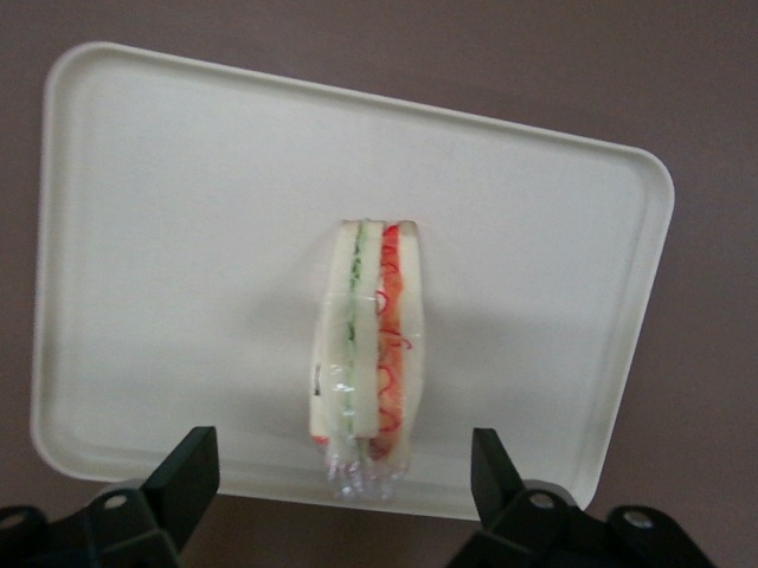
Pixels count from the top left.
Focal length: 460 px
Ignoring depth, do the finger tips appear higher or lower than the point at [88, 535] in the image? Higher
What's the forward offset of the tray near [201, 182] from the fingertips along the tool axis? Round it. About 0.13 m
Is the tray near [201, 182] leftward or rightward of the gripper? Left
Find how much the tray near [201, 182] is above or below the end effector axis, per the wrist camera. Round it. Up by 0.10 m
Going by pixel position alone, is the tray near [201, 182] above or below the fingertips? Above
